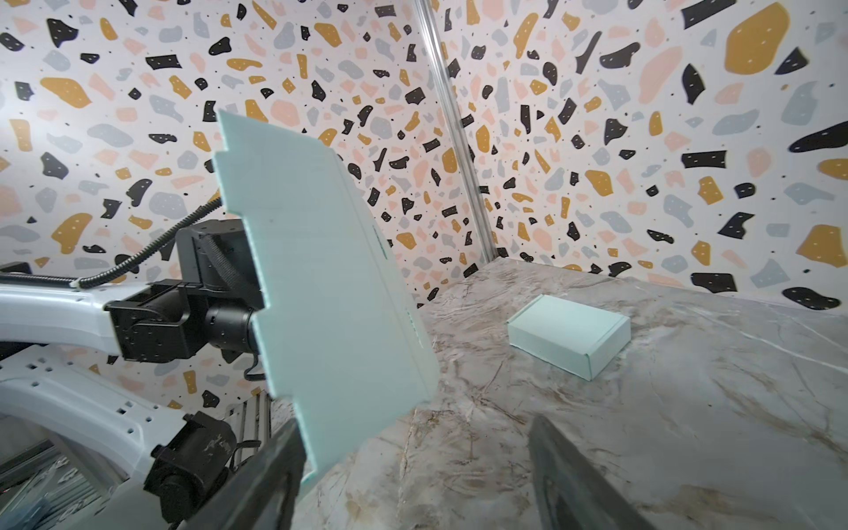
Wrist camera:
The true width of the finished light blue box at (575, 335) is 109 mm.
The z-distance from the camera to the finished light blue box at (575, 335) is 446 mm.
